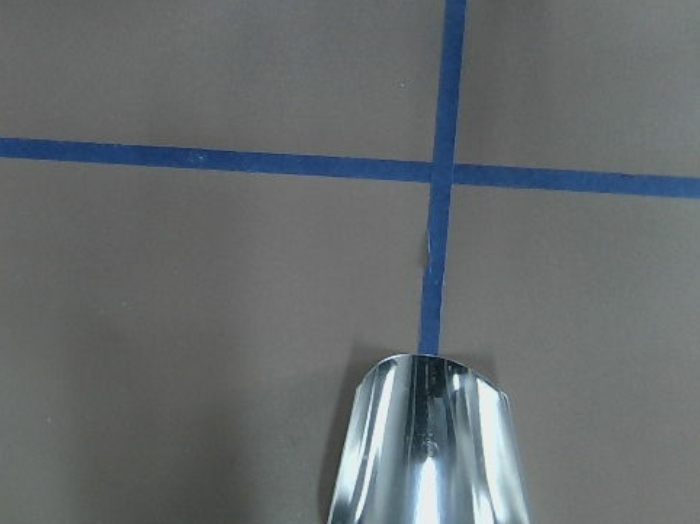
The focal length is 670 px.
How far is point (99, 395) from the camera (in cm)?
34.0
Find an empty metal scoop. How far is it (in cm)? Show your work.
Position in the image: (430, 510)
Endpoints: (334, 489), (523, 489)
Size in the image = 523 - 334 = 189 px
Physical size: about 8.8 cm
Distance = focal length * physical size / size in the image = 670 * 8.8 / 189 = 31.2 cm
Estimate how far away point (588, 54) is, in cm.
32.4
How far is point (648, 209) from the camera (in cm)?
32.5
